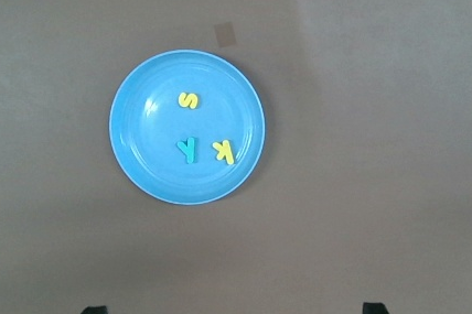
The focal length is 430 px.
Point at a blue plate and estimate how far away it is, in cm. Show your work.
Location: (154, 118)
Edge pixels: (109, 127), (264, 127)
Span in pixels = 264 - 109 = 155 px
Actual span ≈ 19.7 cm
Depth = focal length * actual span / span in pixels = 430 * 19.7 / 155 = 54.7 cm
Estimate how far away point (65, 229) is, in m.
0.582
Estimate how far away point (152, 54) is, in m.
0.558
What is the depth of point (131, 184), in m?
0.576
